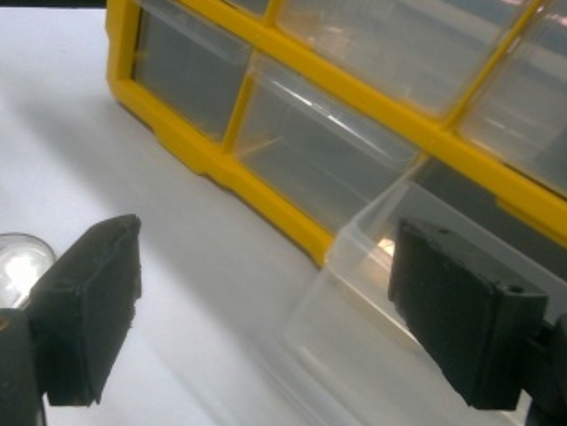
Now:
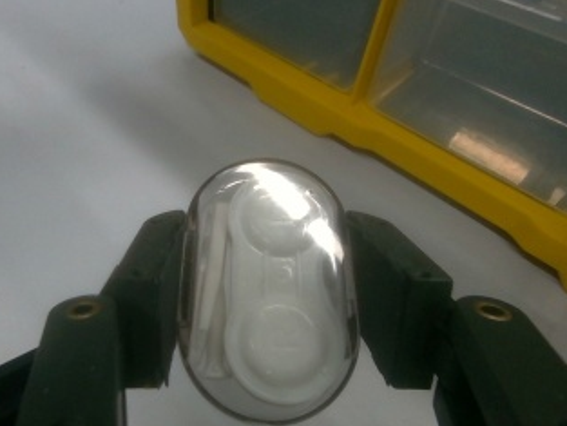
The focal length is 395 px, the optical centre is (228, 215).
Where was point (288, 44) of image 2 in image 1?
[185, 106]
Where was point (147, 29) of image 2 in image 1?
[81, 75]
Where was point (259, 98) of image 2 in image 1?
[159, 141]
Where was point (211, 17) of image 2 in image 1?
[132, 77]
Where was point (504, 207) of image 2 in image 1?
[307, 234]
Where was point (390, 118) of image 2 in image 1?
[246, 168]
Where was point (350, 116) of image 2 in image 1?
[219, 162]
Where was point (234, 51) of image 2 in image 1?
[146, 104]
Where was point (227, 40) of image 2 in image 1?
[142, 95]
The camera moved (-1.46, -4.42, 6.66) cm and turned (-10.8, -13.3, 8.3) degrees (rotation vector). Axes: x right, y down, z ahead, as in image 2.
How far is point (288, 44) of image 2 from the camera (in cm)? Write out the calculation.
Match in image 1: (185, 106)
Lens distortion: small
Corrected for the turn = (185, 106) rotated by (10.8, 13.3, -8.3) degrees = (255, 22)
Disparity in x = 255 - 288 = -33 px
Pixels from centre = 255 - 228 = 27 px
Depth = (focal length * move right - pixels from centre * move ahead) / disparity = (395 * (-1.46) - 27 * 6.66) / (-33) = (-576.7 - 179.82) / (-33) = -756.52 / (-33) = 22.9 cm
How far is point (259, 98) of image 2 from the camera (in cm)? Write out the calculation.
Match in image 1: (159, 141)
Lens distortion: small
Corrected for the turn = (159, 141) rotated by (10.8, 13.3, -8.3) degrees = (234, 67)
Disparity in y = 67 - 98 = -31 px
Pixels from centre = 67 - 215 = -148 px
Depth = (focal length * move down - pixels from centre * move ahead) / disparity = (395 * (-4.42) - (-148) * 6.66) / (-31) = (-1745.9 - (-985.68)) / (-31) = -760.22 / (-31) = 24.5 cm
